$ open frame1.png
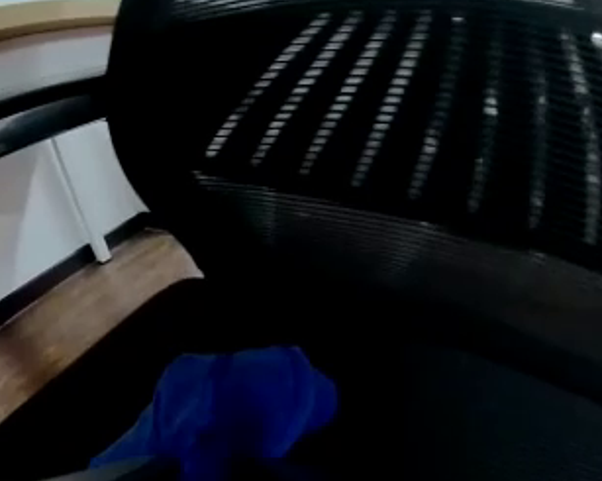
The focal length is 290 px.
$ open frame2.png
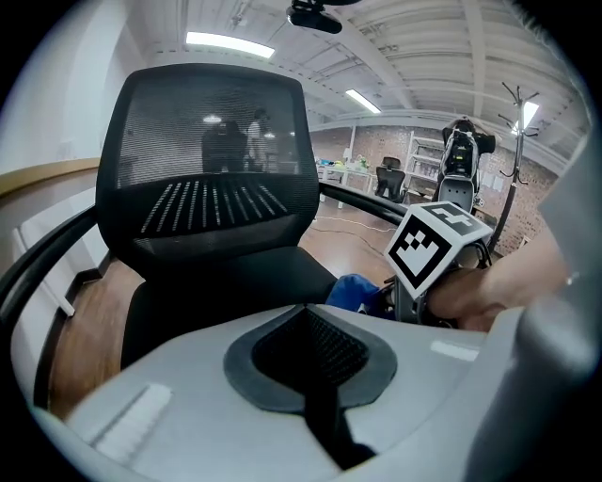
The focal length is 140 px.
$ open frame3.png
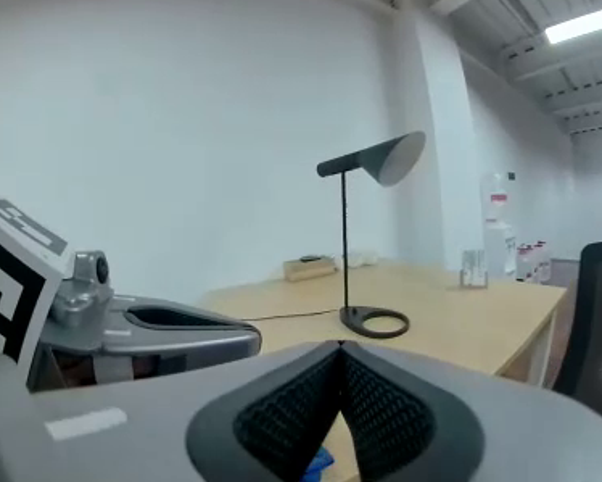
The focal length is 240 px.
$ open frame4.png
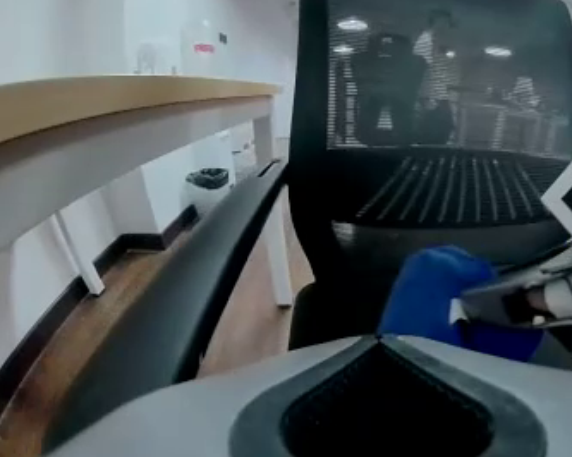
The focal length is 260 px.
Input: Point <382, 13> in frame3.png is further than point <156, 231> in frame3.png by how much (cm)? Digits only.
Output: 27.1
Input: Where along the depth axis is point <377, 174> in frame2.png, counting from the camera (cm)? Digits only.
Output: 236.4
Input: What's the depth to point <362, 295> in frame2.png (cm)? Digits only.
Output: 23.0
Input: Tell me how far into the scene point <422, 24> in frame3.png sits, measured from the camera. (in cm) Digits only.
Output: 123.5
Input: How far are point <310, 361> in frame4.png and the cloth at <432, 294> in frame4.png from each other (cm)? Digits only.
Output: 14.4
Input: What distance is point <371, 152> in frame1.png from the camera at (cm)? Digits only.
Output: 17.1
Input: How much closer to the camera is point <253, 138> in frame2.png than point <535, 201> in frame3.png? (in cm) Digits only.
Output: 211.0
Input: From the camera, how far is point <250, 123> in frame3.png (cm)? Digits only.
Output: 118.3
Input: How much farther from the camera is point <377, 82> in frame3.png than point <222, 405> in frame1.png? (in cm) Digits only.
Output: 132.0
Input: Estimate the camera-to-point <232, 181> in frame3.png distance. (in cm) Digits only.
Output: 118.3
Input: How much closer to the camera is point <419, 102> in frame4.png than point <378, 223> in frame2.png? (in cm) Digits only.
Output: 194.4
